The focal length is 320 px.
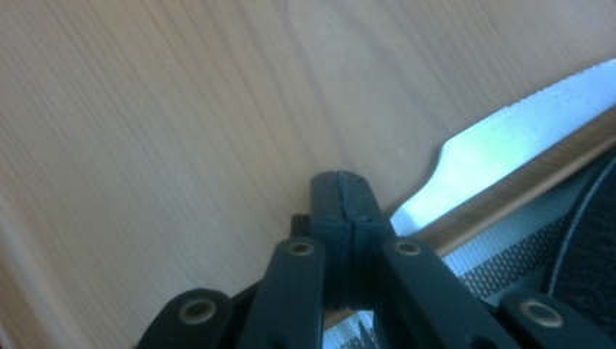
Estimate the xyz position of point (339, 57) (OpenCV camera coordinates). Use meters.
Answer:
(0.012, -0.044, 0.118)

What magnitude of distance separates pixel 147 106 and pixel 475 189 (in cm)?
12.2

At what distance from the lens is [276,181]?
11.5 centimetres

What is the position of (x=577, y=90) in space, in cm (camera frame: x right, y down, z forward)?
(9.5, -2.9, 11.0)

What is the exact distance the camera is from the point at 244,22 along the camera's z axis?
0.393 ft

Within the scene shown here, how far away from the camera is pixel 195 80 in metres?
0.118

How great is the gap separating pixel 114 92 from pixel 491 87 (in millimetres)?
142

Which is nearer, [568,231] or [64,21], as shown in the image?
[568,231]

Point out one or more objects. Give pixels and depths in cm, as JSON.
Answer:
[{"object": "knife", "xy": [509, 137], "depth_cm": 10.9}]

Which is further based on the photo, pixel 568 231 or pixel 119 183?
pixel 119 183

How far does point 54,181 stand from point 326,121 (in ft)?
0.338

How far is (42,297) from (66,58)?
0.089 m

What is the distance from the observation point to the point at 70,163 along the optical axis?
0.382 feet

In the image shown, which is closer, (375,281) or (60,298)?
(375,281)

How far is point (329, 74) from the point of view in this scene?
0.118 m

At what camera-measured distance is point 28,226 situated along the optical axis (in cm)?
11.5

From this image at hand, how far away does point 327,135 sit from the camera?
4.56 inches

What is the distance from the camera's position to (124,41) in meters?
0.120
